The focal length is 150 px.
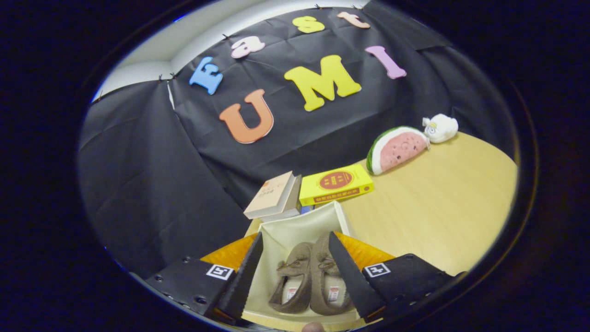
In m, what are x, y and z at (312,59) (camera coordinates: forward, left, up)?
(0.623, -0.077, 0.720)

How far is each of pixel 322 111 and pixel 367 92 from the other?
0.306 metres

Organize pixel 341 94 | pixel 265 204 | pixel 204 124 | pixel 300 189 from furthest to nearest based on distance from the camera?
1. pixel 204 124
2. pixel 341 94
3. pixel 300 189
4. pixel 265 204

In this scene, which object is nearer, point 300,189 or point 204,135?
point 300,189

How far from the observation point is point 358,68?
61.9 centimetres

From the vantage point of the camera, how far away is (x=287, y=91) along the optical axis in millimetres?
724

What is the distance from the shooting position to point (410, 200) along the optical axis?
352mm

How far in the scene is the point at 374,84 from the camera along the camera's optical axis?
0.649 m

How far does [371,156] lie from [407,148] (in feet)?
0.540

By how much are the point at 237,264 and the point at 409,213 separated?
17.00 inches

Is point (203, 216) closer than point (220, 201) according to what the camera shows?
Yes

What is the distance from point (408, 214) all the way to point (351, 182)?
0.843ft

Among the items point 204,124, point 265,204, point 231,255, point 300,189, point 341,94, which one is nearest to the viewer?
point 231,255

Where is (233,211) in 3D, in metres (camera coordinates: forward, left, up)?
(0.949, 0.469, -0.360)

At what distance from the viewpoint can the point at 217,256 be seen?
0.270 ft

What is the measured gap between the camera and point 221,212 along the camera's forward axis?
86.8 cm

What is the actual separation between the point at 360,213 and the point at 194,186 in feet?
3.088

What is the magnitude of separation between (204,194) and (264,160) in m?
0.487

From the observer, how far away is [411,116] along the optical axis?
2.270 ft

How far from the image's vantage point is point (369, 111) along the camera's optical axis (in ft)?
2.378

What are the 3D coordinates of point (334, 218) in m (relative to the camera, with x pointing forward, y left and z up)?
(0.275, -0.071, -0.115)

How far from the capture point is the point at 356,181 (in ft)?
1.700
